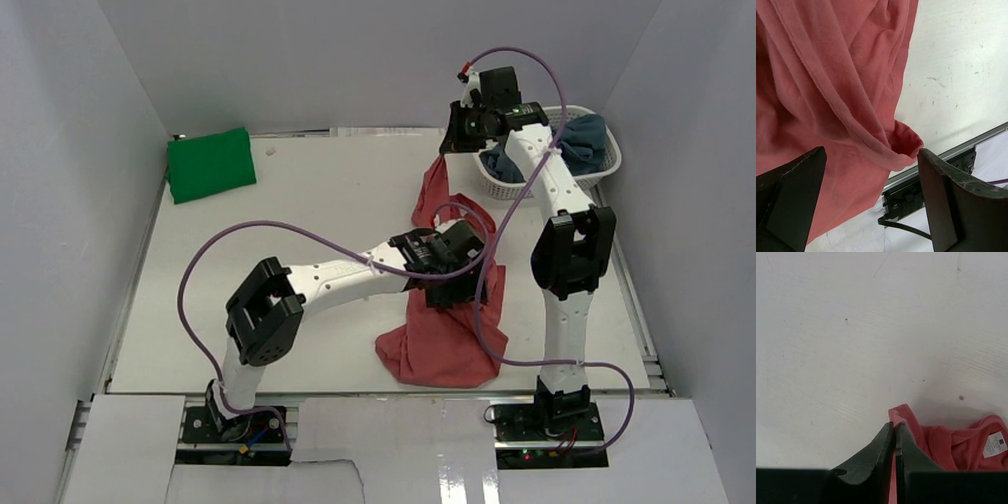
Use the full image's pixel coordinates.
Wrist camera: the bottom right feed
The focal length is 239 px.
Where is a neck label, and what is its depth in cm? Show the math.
Location: (995, 444)
Opposite edges: (983, 448), (1004, 440)
Span in pixels = √((1004 − 983)² + (448 − 440)²) = 22 px
Actual span ≈ 2.8 cm
Distance = focal length × actual span ÷ span in pixels = 239 × 2.8 ÷ 22 = 30.4 cm
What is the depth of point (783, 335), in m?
0.407
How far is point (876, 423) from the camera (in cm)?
35.8
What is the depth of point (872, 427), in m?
0.361
